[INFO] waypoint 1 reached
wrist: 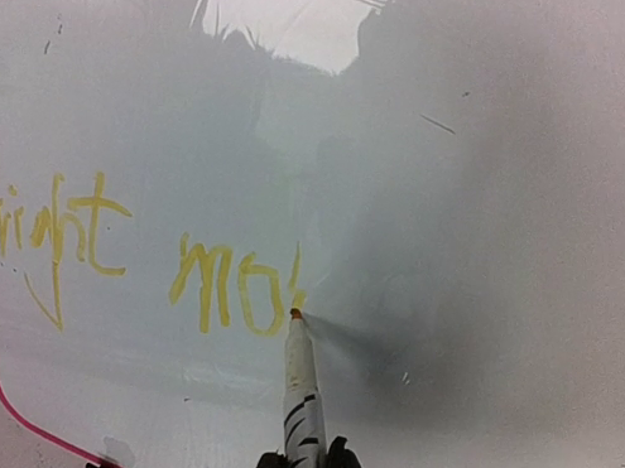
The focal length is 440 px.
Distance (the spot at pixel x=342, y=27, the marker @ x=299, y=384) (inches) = 3.7
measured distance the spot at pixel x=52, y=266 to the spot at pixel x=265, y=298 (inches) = 3.6
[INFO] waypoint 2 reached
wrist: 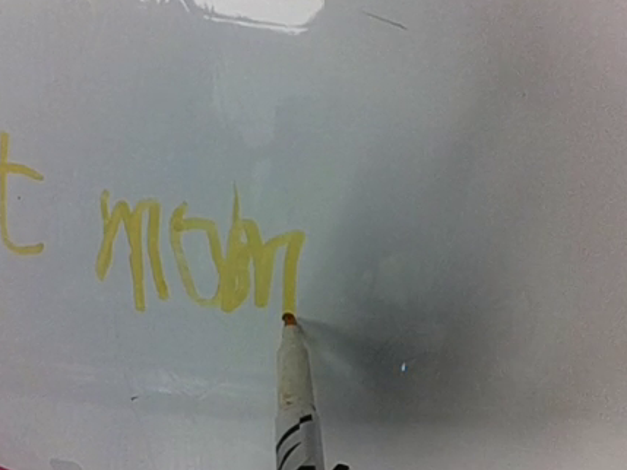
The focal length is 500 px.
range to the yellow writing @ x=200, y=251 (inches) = 5.3
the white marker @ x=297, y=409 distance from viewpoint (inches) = 4.3
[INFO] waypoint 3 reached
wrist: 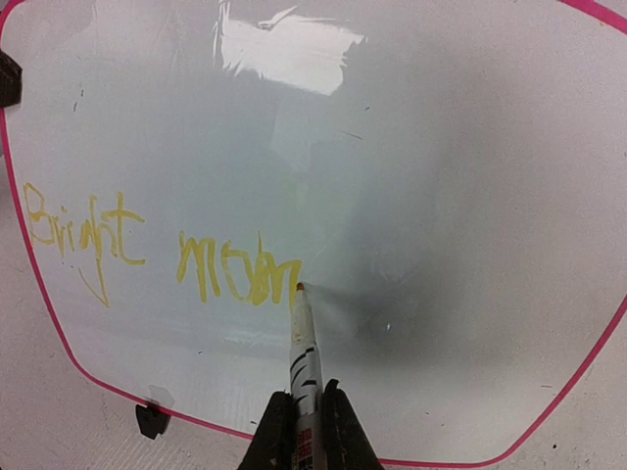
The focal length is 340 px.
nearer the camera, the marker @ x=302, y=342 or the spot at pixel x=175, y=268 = marker @ x=302, y=342
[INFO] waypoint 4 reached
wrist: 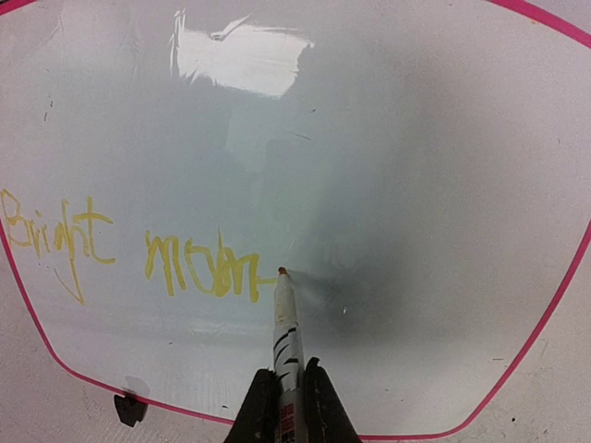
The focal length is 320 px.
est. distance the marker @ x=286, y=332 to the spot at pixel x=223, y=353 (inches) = 3.5
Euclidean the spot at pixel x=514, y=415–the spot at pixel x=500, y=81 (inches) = 12.2
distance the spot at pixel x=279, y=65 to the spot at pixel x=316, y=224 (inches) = 2.6
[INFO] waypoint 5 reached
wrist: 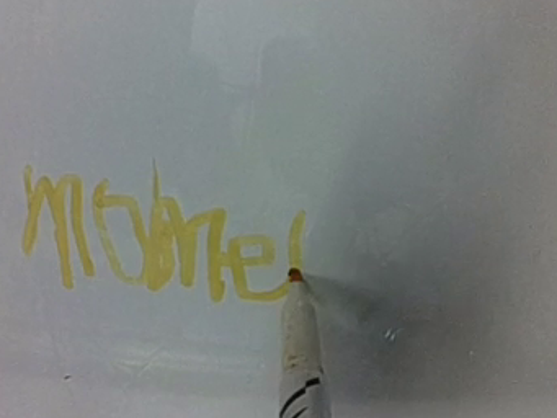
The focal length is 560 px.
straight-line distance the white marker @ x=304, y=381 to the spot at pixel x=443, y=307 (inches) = 2.2
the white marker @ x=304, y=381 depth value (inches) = 4.3
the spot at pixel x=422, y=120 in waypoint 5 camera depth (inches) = 4.8
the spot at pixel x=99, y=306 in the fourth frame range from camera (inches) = 6.8
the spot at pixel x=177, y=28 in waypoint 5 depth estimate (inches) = 4.7
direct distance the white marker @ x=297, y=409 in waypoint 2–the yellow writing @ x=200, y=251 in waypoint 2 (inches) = 2.0
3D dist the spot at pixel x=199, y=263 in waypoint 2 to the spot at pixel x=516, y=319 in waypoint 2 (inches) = 3.6
